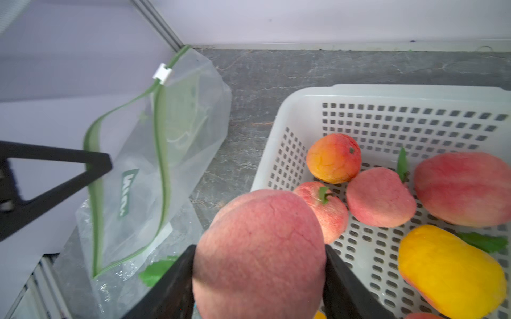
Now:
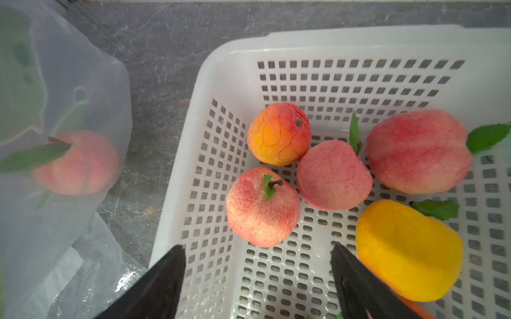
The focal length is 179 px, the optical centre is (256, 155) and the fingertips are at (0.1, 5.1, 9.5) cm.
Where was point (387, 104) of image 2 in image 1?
[435, 143]
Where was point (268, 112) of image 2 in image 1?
[327, 140]
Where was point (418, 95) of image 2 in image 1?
[466, 139]
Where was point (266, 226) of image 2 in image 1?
[319, 225]
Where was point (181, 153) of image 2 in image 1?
[264, 162]
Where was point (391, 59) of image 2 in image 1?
[438, 109]
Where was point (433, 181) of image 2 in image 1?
[476, 214]
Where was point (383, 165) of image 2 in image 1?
[428, 194]
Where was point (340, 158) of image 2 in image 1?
[386, 182]
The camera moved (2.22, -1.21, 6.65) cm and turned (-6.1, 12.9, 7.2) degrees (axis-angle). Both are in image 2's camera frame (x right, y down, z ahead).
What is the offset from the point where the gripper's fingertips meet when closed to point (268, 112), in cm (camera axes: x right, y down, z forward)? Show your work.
Same point in image 1: (327, 140)
Lens distortion: small
Without the rotation = (327, 140) rotated by (6.1, -12.9, -7.2) degrees = (281, 116)
Disparity in x = 281 - 268 = 13 px
Pixels from centre = 281 - 256 = 25 px
Depth = (focal length · move right - pixels from centre · move ahead) / disparity = (179 · 2.22 - 25 · 6.65) / 13 = (397.38 - 166.25) / 13 = 231.13 / 13 = 17.8 cm
Right of the camera ≈ 1.2 cm
Down from the camera ≈ -4.0 cm
From the fingertips = (right, down, depth) - fingertips = (1.2, -4.0, 17.8) - (0.1, 5.1, 9.5) = (1.1, -9.1, 8.3) cm
Would the fingertips close on that exact spot? no
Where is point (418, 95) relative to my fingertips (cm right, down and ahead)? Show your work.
Same point in image 1: (466, 139)
Lens distortion: small
Without the rotation = (466, 139) rotated by (6.1, -12.9, -7.2) degrees = (388, 105)
Disparity in x = 388 - 418 = -30 px
Pixels from centre = 388 - 256 = 132 px
Depth = (focal length · move right - pixels from centre · move ahead) / disparity = (179 · 2.22 - 132 · 6.65) / (-30) = (397.38 - 877.8) / (-30) = -480.42 / (-30) = 16.0 cm
Right of the camera ≈ 14.5 cm
Down from the camera ≈ -5.0 cm
From the fingertips = (right, down, depth) - fingertips = (14.5, -5.0, 16.0) - (0.1, 5.1, 9.5) = (14.4, -10.1, 6.5) cm
Would the fingertips close on that exact spot? no
